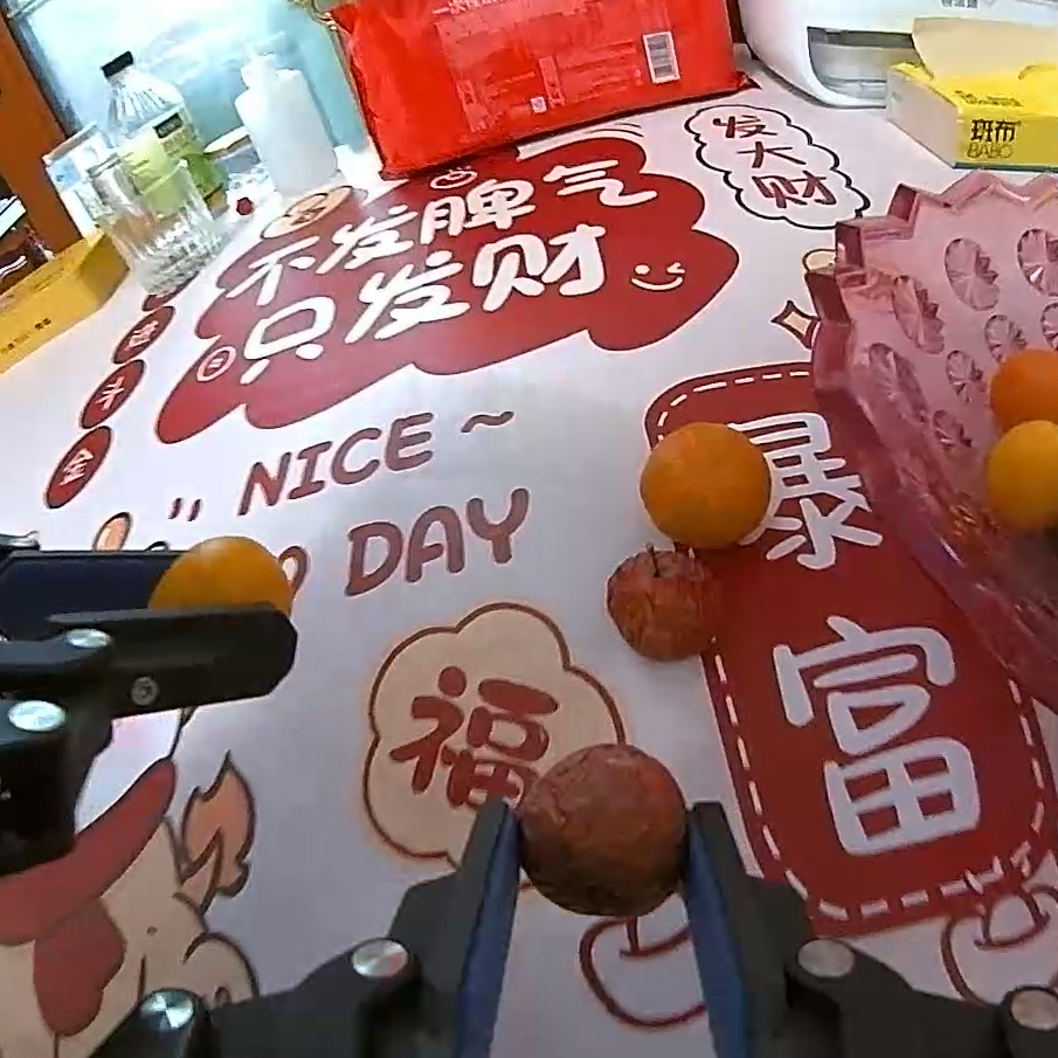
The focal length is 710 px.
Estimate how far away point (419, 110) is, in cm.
37.8
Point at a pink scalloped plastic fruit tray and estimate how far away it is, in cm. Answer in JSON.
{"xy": [925, 301], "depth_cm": 20.7}
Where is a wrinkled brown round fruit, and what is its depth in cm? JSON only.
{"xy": [603, 827], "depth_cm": 10.8}
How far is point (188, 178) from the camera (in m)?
0.391
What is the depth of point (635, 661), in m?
0.209
